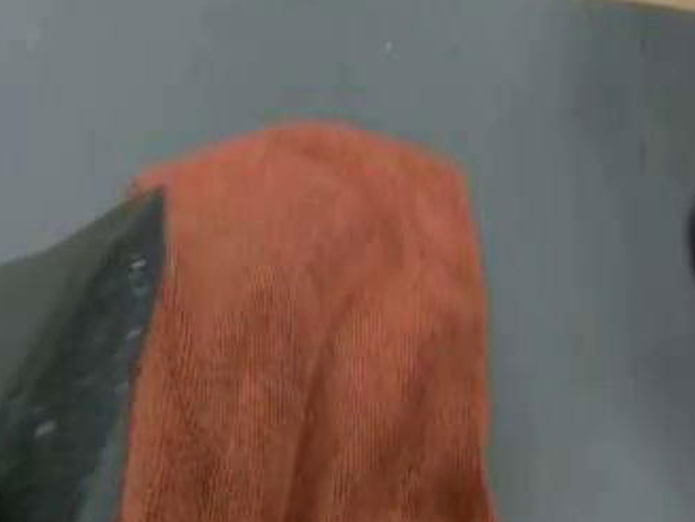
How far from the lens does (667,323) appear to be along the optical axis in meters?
0.250

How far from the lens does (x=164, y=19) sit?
0.358m

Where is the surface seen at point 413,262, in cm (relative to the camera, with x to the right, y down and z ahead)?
(2.1, 0.0, 22.2)

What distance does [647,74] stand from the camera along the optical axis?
343 millimetres

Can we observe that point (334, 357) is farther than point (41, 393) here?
Yes

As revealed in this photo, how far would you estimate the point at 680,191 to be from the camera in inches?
11.50

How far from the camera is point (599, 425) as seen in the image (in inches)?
8.86

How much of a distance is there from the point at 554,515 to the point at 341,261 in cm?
8.5

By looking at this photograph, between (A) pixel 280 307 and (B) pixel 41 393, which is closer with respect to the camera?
(B) pixel 41 393

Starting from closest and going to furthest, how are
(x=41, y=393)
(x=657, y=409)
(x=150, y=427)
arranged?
(x=41, y=393) → (x=150, y=427) → (x=657, y=409)

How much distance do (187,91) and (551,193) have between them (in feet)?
0.559

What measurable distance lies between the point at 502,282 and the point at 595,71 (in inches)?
5.26

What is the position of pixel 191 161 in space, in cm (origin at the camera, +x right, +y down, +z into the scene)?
(-5.4, -2.6, 24.1)

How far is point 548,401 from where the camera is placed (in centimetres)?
23.0

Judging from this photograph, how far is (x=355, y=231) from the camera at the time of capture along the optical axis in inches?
8.61

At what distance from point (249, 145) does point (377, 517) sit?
11.6cm

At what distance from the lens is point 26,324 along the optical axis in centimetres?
8.9

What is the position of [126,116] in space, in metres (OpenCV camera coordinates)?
(-0.100, -0.049, 0.310)

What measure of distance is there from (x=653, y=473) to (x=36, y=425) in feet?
0.623

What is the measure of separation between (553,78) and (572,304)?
119 millimetres

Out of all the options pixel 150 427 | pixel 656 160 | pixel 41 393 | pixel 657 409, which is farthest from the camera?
pixel 656 160

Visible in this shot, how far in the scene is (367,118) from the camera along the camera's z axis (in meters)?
0.314

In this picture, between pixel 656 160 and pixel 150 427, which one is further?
pixel 656 160
